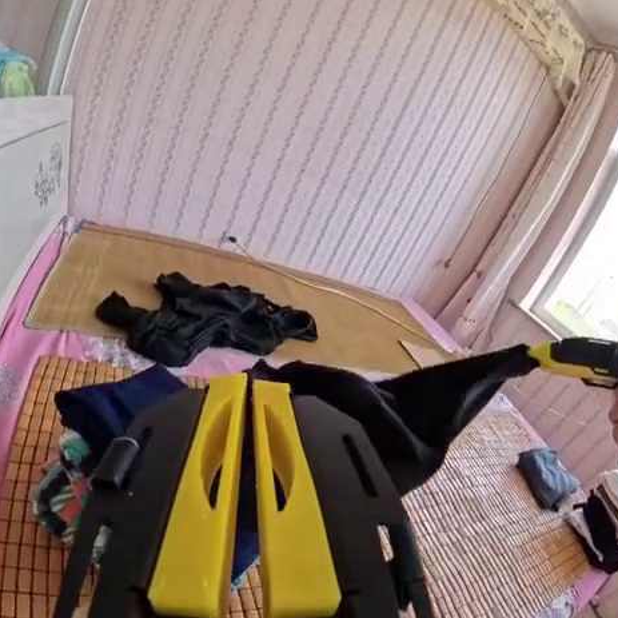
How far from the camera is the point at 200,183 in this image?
6.866ft

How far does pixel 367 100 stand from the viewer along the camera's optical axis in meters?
2.195

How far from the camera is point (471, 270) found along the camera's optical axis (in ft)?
10.589

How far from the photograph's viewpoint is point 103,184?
1859mm

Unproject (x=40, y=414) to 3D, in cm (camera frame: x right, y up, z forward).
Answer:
(-64.8, -23.6, 73.6)

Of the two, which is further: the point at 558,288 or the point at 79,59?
the point at 558,288

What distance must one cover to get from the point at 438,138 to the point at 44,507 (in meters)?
2.879

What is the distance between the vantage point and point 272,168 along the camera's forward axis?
2.216m

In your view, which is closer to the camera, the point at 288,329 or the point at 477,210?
the point at 288,329

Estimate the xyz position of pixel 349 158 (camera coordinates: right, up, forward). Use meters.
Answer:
(0.269, 0.966, 2.353)

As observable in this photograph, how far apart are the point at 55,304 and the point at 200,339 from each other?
21.19 inches

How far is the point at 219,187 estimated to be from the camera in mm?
2146

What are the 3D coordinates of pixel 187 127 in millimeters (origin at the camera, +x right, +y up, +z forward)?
(-630, 1017, 1901)

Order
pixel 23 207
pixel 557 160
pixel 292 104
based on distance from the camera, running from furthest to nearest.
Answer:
1. pixel 557 160
2. pixel 292 104
3. pixel 23 207

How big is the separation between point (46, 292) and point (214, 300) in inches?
25.81

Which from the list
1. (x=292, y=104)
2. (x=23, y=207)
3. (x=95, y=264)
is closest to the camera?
(x=23, y=207)

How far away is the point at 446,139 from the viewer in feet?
8.245

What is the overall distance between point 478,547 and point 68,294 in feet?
5.594

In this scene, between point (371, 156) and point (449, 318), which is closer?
point (371, 156)

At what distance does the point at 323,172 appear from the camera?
7.703ft

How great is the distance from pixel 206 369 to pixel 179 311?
0.852ft

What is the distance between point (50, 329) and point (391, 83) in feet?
7.600

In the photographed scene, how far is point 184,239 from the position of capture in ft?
7.270
